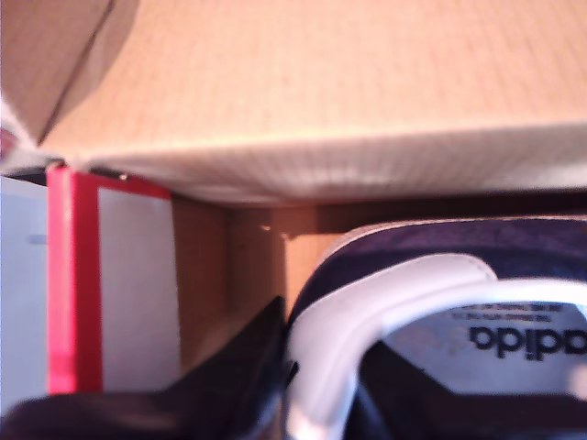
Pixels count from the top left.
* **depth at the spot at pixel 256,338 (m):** 0.100
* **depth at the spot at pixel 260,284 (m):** 0.179
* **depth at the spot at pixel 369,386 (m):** 0.082
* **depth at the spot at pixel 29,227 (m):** 0.396
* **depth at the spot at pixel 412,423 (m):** 0.060
